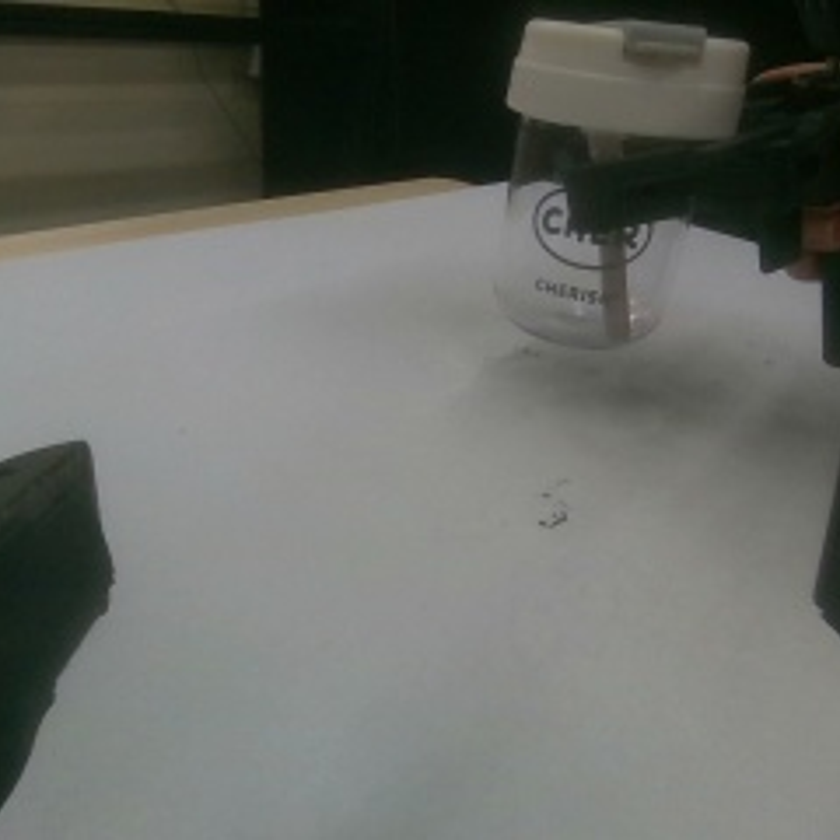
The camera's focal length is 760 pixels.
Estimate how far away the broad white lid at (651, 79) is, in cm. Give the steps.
True size ≈ 7.7 cm
Opposite edges: (515, 66), (744, 89)
Apparent size = sqrt((744 - 515)^2 + (89 - 66)^2) = 230 px
Distance from the camera = focal length * true size / apparent size = 760 * 7.7 / 230 = 25.4 cm
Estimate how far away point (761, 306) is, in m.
0.455
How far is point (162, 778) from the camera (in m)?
0.154
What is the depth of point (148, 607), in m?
0.194
